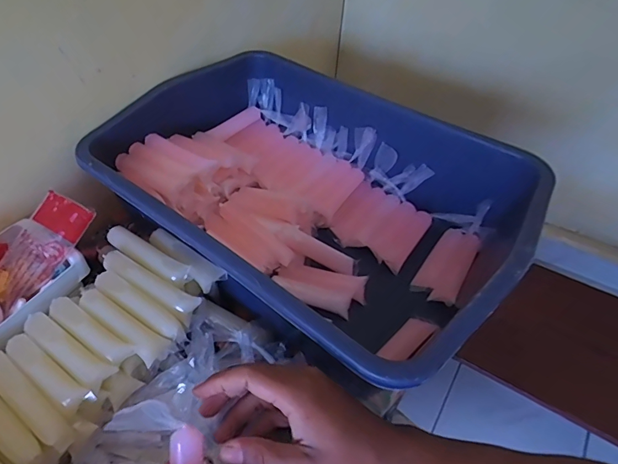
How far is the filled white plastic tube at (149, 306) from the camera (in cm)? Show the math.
Edges: (99, 275), (184, 338)
Physical size ≈ 11.4 cm
Size in the image = √((184 − 99)² + (338 − 275)²) = 106 px
Focal length ≈ 430 px
Depth = focal length × physical size / size in the image = 430 × 11.4 / 106 = 46.2 cm
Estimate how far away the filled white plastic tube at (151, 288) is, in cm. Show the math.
Edges: (109, 252), (193, 312)
Physical size ≈ 11.5 cm
Size in the image = √((193 − 109)² + (312 − 252)²) = 103 px
Depth = focal length × physical size / size in the image = 430 × 11.5 / 103 = 48.0 cm
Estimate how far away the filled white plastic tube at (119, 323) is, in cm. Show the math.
Edges: (87, 289), (164, 358)
Physical size ≈ 10.8 cm
Size in the image = √((164 − 87)² + (358 − 289)²) = 103 px
Depth = focal length × physical size / size in the image = 430 × 10.8 / 103 = 45.1 cm
